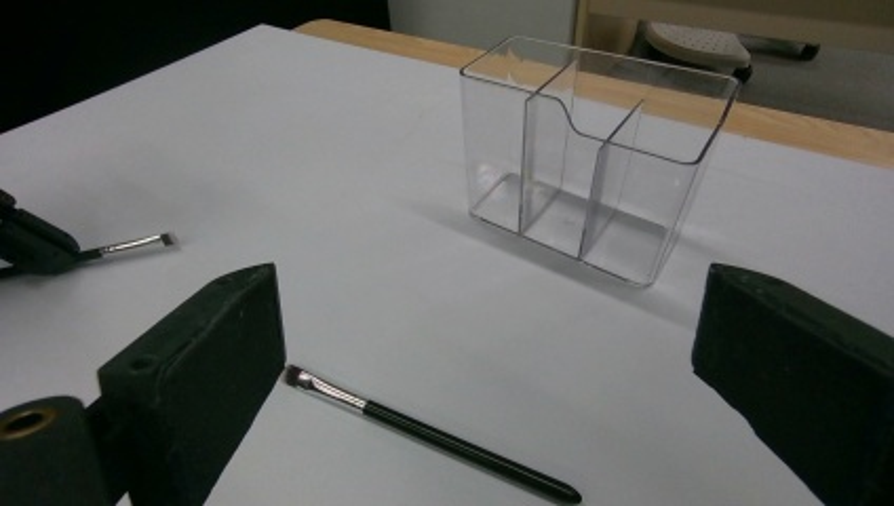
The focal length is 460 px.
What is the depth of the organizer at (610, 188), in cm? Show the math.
True size ~ 12.8 cm
Opposite edges: (463, 91), (697, 187)
Size in pixels = sqrt((697 - 463)**2 + (187 - 91)**2) = 253 px
Distance from the camera = focal length * true size / size in pixels = 460 * 12.8 / 253 = 23.3 cm
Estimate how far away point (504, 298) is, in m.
0.262
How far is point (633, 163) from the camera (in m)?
0.214
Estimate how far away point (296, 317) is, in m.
0.264
